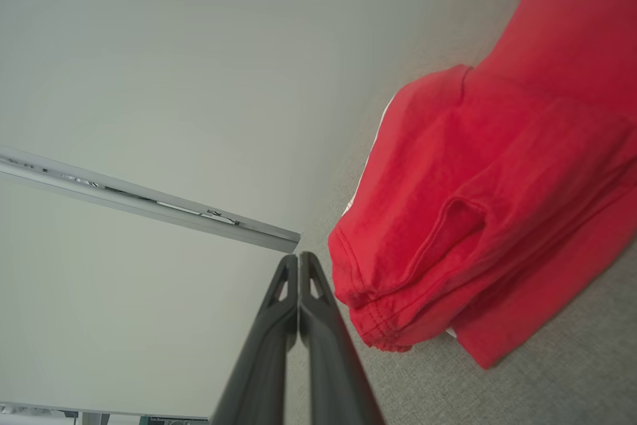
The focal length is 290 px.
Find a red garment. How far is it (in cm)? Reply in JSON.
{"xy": [518, 177], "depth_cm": 11.8}
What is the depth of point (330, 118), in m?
0.65
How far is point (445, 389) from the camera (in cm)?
17.5
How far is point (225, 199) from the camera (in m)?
0.73
